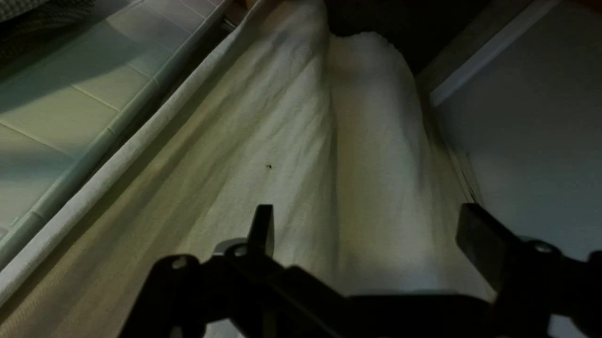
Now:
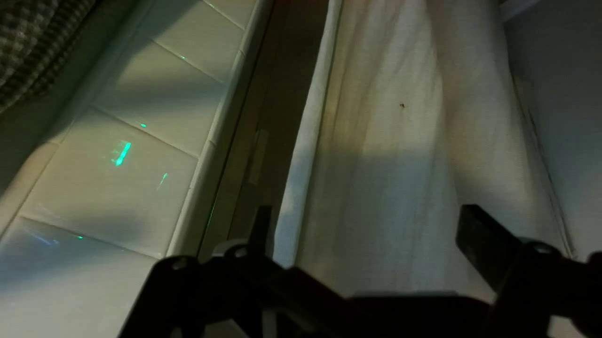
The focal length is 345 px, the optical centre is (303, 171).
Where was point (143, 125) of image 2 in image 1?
out of view
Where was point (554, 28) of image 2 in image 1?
[477, 105]
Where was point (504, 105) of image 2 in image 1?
[412, 168]
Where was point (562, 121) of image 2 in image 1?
[496, 185]
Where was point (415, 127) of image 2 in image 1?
[278, 186]
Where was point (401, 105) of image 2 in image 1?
[268, 166]
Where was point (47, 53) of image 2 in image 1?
out of view
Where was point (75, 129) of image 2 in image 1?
out of view
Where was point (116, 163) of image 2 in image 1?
out of view
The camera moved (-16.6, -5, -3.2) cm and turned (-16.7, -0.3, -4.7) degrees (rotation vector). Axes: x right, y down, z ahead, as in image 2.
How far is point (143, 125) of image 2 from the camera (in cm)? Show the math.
Match in image 1: out of view, so can't triangulate
Depth: about 33.3 cm
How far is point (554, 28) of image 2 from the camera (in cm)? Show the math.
Match in image 1: (477, 105)
Lens distortion: small
With the camera's turn undone = (477, 105) rotated by (16.7, 0.3, 4.7) degrees = (507, 8)
Parallax in x = 507 - 554 = -47 px
Pixels from centre = 507 - 303 = 204 px
Depth = (focal length * move right - pixels from centre * move ahead) / parallax = (345 * (-16.6) - 204 * (-3.2)) / (-47) = (-5727 - (-652.8)) / (-47) = -5074.2 / (-47) = 108.0 cm
